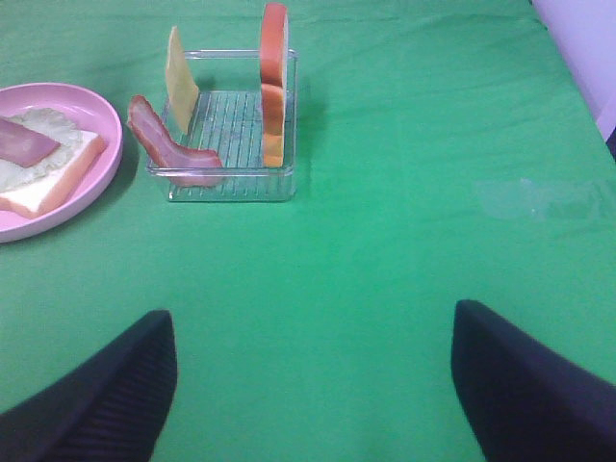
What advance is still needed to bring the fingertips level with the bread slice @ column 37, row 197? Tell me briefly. About 31.7cm.
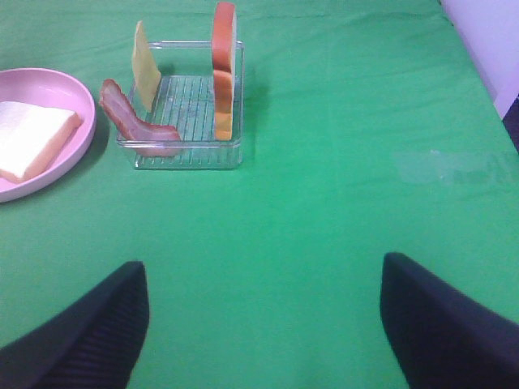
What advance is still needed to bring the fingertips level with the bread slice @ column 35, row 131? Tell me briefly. About 35.4cm.
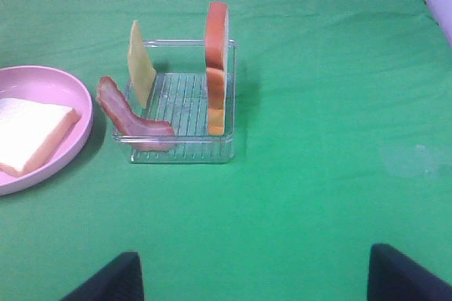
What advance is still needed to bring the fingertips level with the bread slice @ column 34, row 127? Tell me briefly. About 35.4cm.
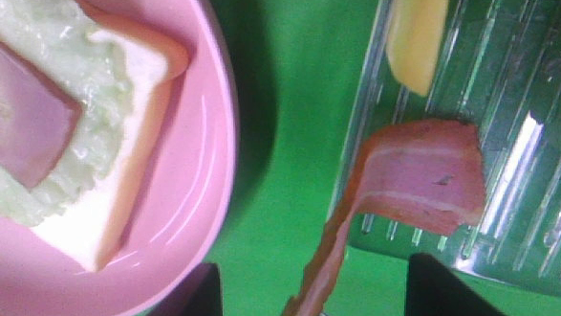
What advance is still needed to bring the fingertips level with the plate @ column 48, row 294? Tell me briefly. About 9.2cm.
